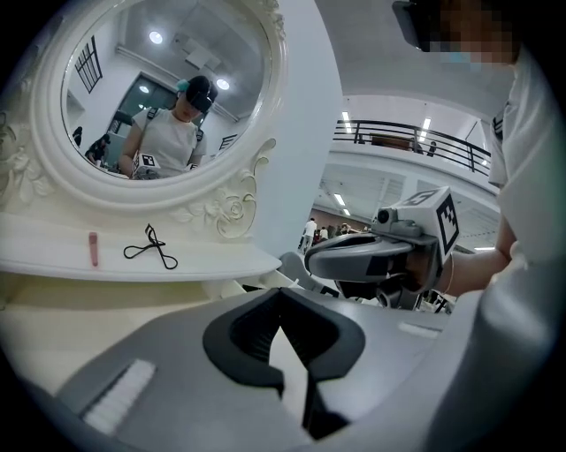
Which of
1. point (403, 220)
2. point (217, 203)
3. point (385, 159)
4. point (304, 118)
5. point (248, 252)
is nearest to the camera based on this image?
point (403, 220)

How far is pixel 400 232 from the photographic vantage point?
122mm

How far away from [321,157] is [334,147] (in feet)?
8.14

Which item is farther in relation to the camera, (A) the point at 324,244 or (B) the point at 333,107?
(B) the point at 333,107

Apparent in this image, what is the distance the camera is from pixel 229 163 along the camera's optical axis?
0.879 feet

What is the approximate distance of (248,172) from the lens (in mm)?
320

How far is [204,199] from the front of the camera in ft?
0.87

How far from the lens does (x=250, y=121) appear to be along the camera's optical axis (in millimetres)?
297

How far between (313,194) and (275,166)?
416mm

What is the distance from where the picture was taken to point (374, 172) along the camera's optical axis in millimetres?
2354

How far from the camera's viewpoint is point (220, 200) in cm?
29.3

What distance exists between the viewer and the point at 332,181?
12.391 ft

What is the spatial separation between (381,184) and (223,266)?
377.4cm

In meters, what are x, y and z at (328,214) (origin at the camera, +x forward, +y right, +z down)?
(4.876, 1.771, -0.335)

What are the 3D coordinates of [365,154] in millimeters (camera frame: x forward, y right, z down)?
(2281, 1711, -1408)

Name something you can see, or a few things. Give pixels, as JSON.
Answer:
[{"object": "stick", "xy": [93, 249]}, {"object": "oval mirror", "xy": [168, 97]}]

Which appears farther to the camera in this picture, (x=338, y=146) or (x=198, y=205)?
(x=338, y=146)

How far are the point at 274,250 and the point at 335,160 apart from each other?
9.348 ft
